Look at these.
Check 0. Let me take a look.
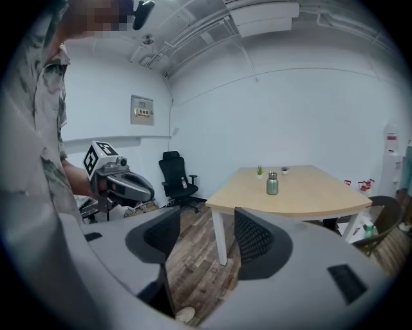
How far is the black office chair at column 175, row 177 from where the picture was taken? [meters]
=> 1.91
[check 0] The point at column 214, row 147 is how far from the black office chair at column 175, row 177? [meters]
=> 0.98
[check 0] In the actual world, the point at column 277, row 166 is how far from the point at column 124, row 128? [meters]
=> 2.40
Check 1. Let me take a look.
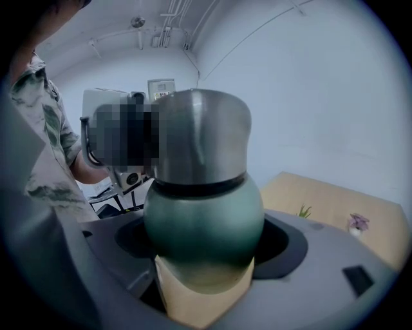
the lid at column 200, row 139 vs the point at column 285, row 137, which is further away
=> point at column 285, row 137
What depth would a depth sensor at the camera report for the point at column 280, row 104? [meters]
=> 0.62
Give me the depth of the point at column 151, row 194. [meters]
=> 0.07
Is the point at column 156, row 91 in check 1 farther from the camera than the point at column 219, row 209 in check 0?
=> Yep
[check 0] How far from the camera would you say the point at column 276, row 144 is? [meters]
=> 1.16
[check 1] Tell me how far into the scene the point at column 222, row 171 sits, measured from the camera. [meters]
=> 0.07
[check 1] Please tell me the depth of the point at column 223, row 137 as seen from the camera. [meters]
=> 0.06
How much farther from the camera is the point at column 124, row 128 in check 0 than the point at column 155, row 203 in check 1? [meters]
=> 1.19
